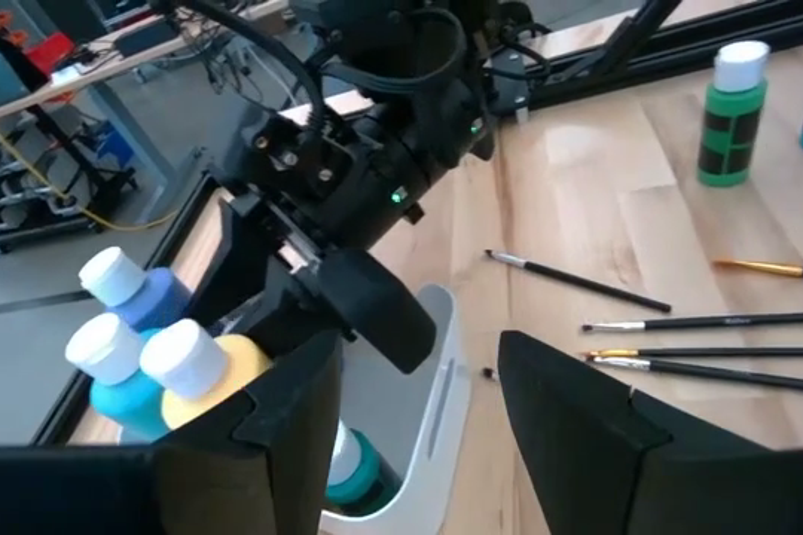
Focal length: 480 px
Input: Would you mind estimating how wide the white cap @ 103,348 is in inches? Number only.
Output: 1.2
Input: How long does the bottle @ 738,88 measure from end to end in inches? Number only.
Output: 3.9
Input: Out of the white cap @ 103,348 and the bottle @ 738,88, which is closer in?
Output: white cap
